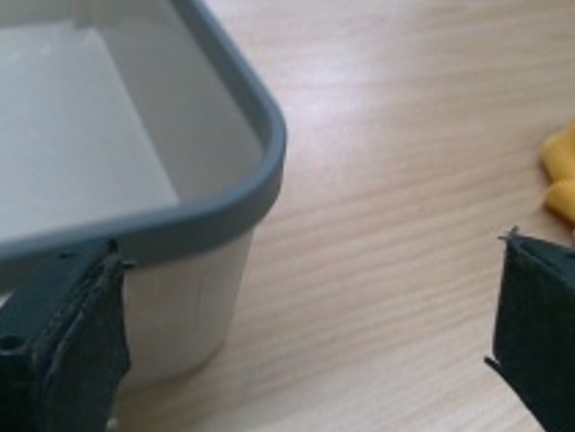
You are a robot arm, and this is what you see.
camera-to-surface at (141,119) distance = 29.8 centimetres
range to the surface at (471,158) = 32.0 centimetres
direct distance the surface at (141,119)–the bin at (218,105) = 10.9 centimetres
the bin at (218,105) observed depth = 20.2 centimetres
